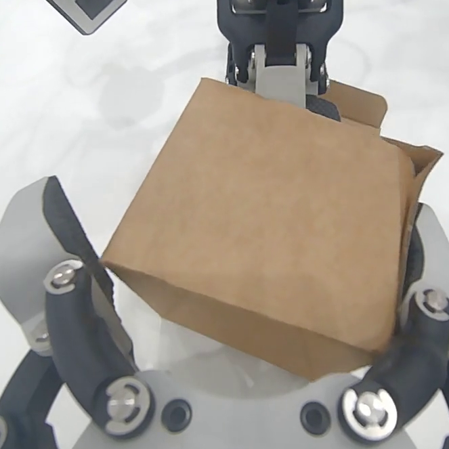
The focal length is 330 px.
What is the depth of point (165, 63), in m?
0.25
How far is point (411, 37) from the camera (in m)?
0.28
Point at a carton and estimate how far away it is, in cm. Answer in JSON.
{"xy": [266, 206], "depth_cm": 10.0}
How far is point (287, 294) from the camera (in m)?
0.09
